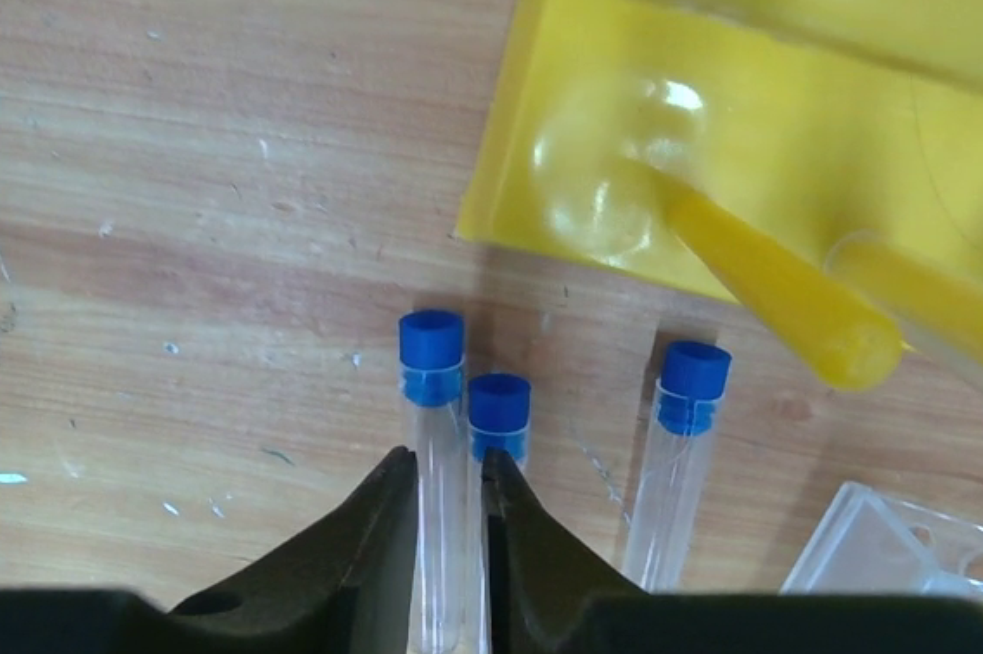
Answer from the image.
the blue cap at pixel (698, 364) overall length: 2 cm
